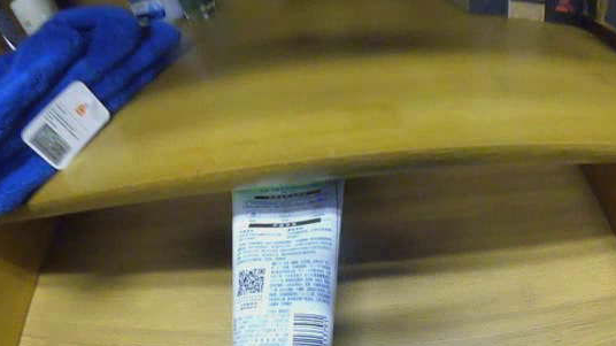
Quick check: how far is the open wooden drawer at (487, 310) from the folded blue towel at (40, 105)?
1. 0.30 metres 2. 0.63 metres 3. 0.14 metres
1.
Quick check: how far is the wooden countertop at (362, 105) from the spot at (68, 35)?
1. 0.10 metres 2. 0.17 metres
2.
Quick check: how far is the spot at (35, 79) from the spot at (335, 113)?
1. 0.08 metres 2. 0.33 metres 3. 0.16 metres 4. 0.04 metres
3.
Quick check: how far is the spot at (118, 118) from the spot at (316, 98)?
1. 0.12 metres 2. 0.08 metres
1.
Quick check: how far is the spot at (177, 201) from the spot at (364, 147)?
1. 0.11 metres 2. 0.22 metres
2.
